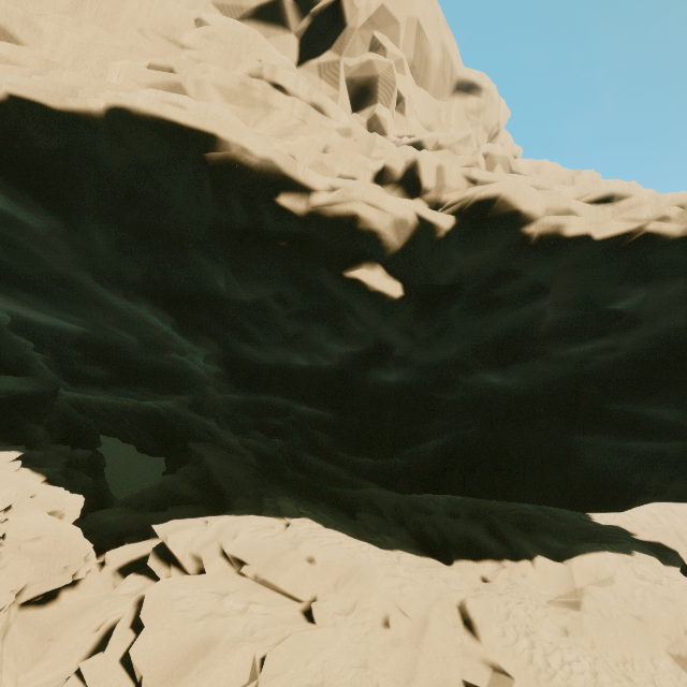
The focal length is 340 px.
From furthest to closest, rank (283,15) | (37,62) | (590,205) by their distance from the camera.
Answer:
(283,15), (37,62), (590,205)

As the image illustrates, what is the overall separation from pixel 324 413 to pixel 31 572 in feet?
22.0

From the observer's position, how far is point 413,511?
1294 centimetres

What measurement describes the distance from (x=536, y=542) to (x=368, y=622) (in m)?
7.50

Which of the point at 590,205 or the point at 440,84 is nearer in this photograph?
the point at 590,205

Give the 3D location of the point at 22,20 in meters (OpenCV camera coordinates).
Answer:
(-7.11, -7.14, 7.60)

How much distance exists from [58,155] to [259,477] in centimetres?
1074

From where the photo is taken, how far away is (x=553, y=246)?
21.8 ft

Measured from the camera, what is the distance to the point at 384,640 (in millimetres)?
5496

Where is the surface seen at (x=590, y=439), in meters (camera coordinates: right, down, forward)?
(7.41, 2.88, 10.28)

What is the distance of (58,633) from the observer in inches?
237

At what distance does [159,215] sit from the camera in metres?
6.99

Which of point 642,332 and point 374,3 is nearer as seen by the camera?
point 642,332

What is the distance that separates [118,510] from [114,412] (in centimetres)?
600

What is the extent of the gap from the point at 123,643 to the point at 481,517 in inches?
429

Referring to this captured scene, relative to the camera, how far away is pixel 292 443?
11898 millimetres

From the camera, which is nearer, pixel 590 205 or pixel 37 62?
pixel 590 205

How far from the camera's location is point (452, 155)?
37.7 feet

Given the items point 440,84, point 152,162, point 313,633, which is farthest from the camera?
point 440,84

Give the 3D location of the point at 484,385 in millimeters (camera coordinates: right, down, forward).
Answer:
(4247, 1276, 10336)

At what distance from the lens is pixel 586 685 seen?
4992 mm

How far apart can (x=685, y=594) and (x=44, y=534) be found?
1323cm

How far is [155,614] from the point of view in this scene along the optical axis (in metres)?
5.16
